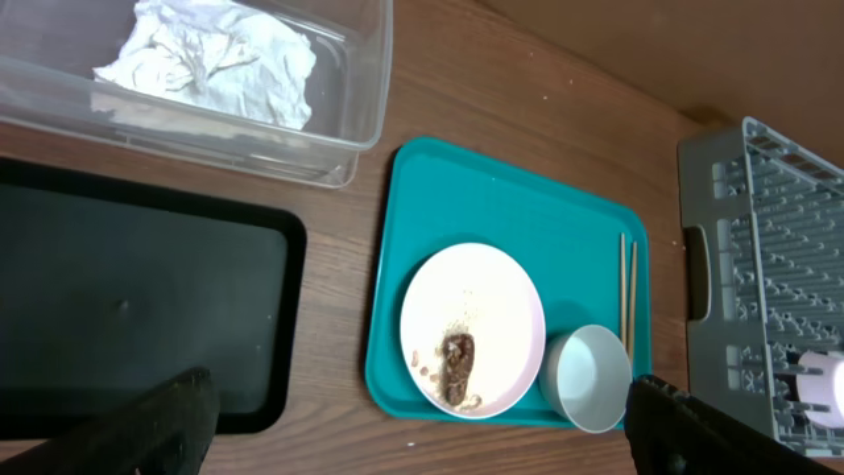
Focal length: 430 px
Prompt: Is the teal tray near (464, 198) right of the gripper or left of it?
Response: right

Prompt: Along the approach direction, how far must the gripper still advance to reach the teal tray? (in centimeters) Round it. Number only.
Response: 42

